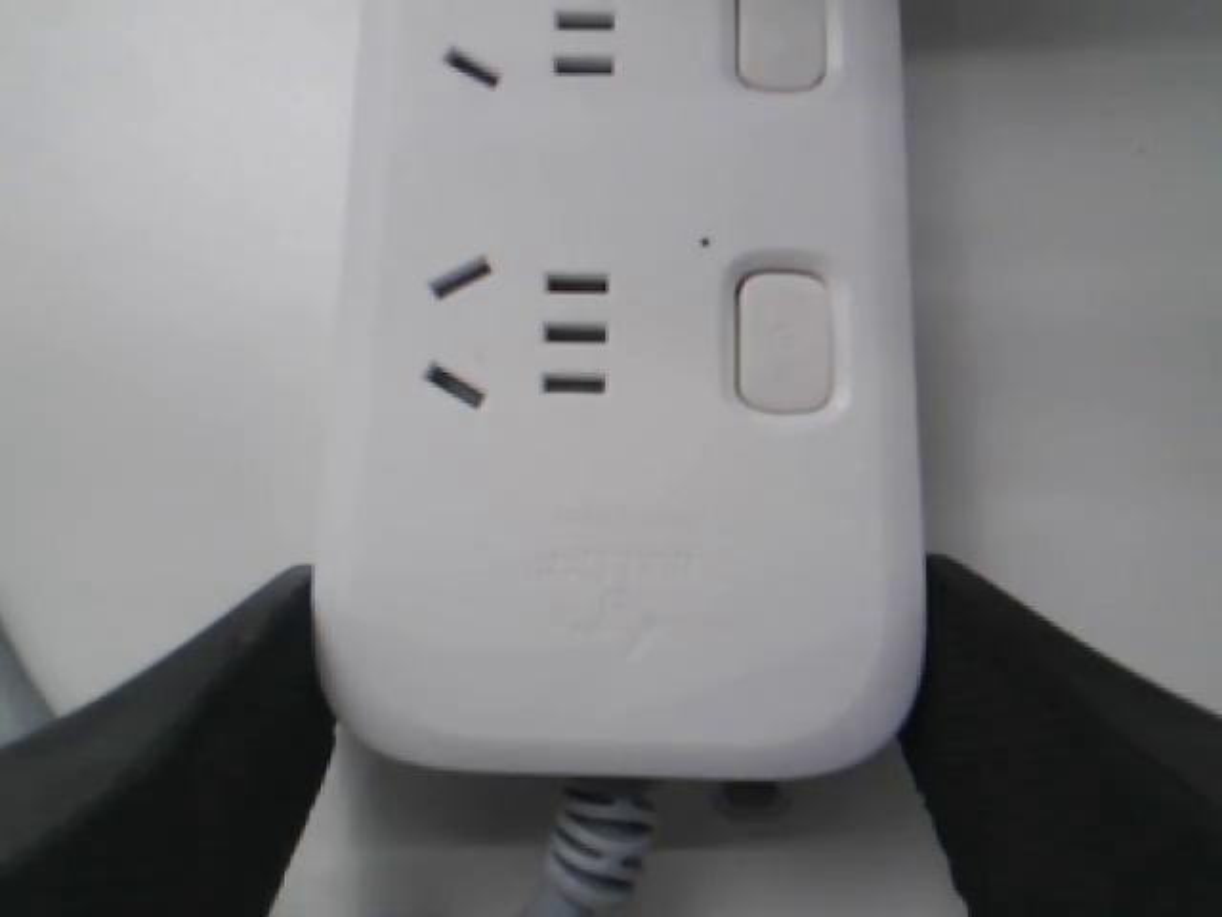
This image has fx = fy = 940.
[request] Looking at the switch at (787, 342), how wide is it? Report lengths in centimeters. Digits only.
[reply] 1.1
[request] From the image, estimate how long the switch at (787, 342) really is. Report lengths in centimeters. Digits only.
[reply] 1.7
